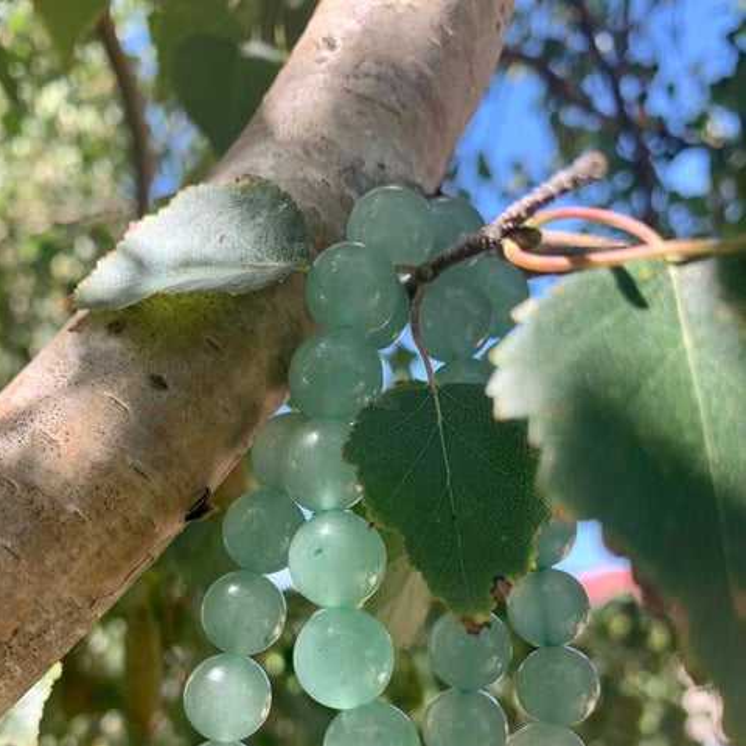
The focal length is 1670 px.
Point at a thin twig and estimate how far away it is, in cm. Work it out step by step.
Pixel: (129, 111)
Edges: (108, 11), (146, 209)
Span in pixels = sqrt((146 - 108)**2 + (209 - 11)**2) = 202 px
Real span ~ 3.4 cm
Depth = focal length * real span / span in pixels = 1670 * 3.4 / 202 = 28.1 cm
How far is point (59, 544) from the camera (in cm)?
13.2
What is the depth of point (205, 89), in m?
0.212
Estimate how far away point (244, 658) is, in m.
0.150
